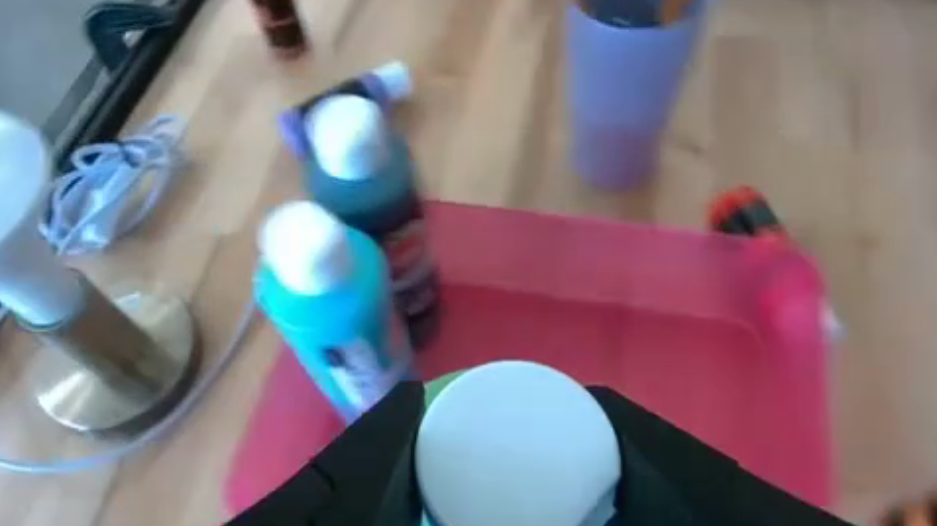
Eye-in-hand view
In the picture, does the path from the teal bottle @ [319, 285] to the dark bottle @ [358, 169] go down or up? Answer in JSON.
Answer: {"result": "up"}
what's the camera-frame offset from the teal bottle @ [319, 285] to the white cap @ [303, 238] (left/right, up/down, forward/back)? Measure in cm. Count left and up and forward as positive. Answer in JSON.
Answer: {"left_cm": 0.4, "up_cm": 1.6, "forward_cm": -0.9}
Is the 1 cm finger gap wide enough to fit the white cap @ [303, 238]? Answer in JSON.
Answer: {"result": false}
